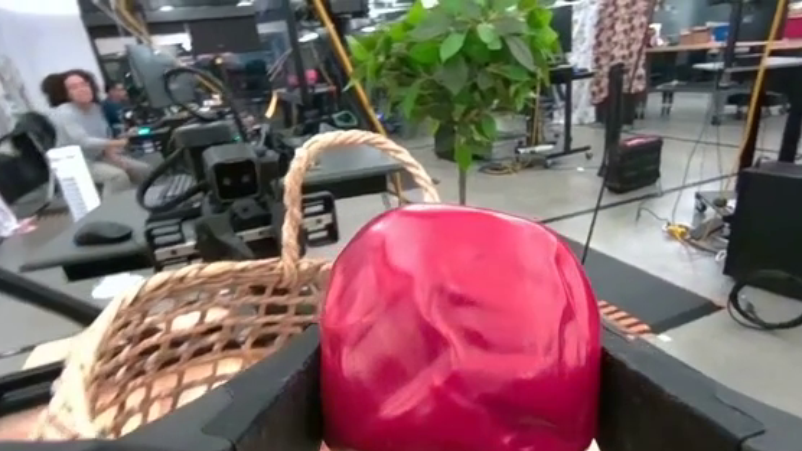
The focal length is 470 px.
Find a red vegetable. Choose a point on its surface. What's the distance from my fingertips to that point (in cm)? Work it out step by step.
Where the fingertips would meet: pixel (462, 342), depth ~ 10.9 cm
Red vegetable: pixel (462, 322), depth ~ 8.4 cm
Ahead = object depth - fingertip depth = 8.4 - 10.9 = -2.5 cm
Right of the fingertips ~ -0.2 cm
Down from the fingertips ~ -0.8 cm
Total distance = sqrt(ahead**2 + right**2 + down**2) = sqrt((-2.5)**2 + (-0.2)**2 + (-0.8)**2) = 2.6 cm
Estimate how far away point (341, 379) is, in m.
0.086
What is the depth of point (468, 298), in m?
0.085
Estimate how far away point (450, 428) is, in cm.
8.1
